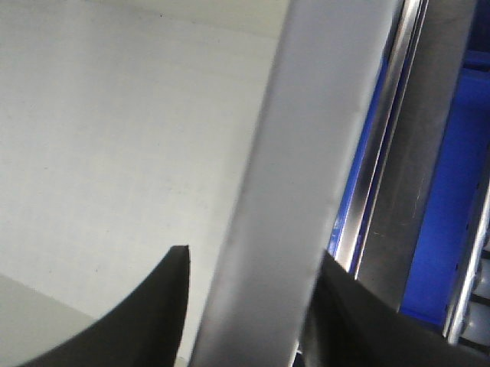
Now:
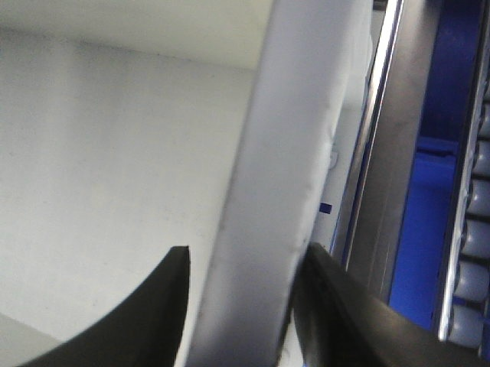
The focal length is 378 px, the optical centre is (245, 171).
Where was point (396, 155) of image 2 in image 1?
[444, 55]
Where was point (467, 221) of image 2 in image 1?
out of view
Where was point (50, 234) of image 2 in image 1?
[75, 145]
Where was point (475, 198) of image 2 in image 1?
out of view
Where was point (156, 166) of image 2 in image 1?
[178, 72]
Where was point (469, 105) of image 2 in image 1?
out of view
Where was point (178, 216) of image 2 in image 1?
[203, 125]
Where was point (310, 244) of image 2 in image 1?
on the gripper
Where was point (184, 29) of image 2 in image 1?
out of view
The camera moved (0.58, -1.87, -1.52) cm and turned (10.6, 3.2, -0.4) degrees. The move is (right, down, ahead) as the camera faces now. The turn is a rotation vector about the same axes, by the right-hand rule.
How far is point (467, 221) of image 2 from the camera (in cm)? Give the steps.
In image 1: out of view, so can't triangulate
Depth by eye: about 33.6 cm
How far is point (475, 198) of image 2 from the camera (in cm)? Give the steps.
In image 1: out of view, so can't triangulate
Depth by eye: about 33.9 cm
